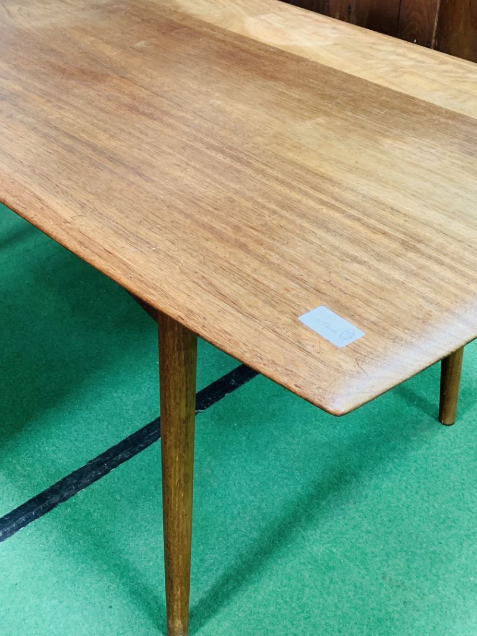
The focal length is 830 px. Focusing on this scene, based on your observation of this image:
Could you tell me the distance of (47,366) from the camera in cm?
185

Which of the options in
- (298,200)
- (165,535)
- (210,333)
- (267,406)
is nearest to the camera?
(210,333)

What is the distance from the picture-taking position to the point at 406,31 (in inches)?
69.6

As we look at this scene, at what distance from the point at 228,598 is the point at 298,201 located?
0.73 m

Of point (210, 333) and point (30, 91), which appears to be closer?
point (210, 333)

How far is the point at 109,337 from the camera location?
1.94 m

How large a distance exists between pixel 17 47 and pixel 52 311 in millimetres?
747

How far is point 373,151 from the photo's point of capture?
3.73ft

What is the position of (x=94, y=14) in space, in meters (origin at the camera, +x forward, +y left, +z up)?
(1.55, 0.28, 0.59)

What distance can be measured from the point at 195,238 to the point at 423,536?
836 mm

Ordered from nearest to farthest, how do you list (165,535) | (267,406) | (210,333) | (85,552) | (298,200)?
(210,333) < (298,200) < (165,535) < (85,552) < (267,406)

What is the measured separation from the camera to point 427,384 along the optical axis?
1.87 metres

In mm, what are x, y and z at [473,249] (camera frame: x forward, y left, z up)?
(947, -265, 78)

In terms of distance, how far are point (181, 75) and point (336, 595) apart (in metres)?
0.90

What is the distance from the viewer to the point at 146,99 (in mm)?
1270

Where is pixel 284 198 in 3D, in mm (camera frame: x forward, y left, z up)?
(1039, -58, 151)

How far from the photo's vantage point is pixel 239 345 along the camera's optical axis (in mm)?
821

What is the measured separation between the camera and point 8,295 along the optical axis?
6.73ft

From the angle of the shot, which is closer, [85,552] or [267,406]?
[85,552]

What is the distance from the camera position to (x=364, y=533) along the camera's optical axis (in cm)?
154

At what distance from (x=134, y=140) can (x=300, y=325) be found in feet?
1.51

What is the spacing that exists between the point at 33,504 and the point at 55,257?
0.82 meters

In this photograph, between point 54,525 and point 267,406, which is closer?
point 54,525
